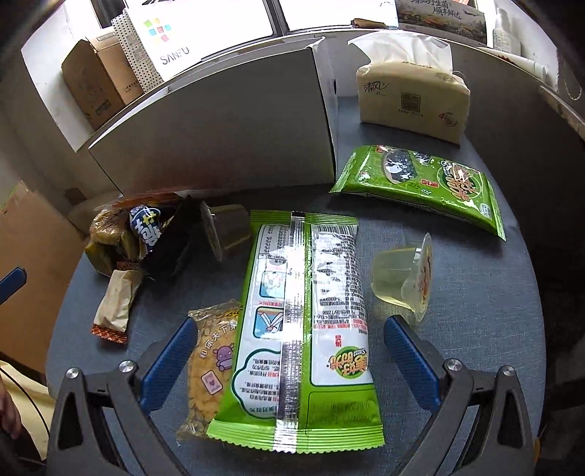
Please determine whether the surface at (369, 439) is closer to the camera than the surface at (112, 285).
A) No
B) Yes
-> B
Based on this photo, what's the distance between the surface at (198, 178) and the surface at (217, 188)?
A) 0.070 meters
B) 0.023 meters
C) 0.048 meters
D) 0.033 meters
-> B
Depth of the surface at (253, 427) from the viewer?
A) 0.078 meters
B) 0.037 meters
C) 0.054 meters
D) 0.025 meters
-> A
what is distance of the surface at (234, 411) to the camera
A) 0.082 meters
B) 0.047 meters
-> A
Please report the distance between the lens and the surface at (198, 178).
A) 0.600 meters
B) 0.355 meters
C) 0.124 meters
D) 0.209 meters
-> D
0.09 meters — is the surface at (217, 188) closer than that to the camera?
A) Yes
B) No
-> B
How far does the surface at (414, 147) lie from the point of view of this shot?
A) 0.430 meters
B) 0.198 meters
-> B
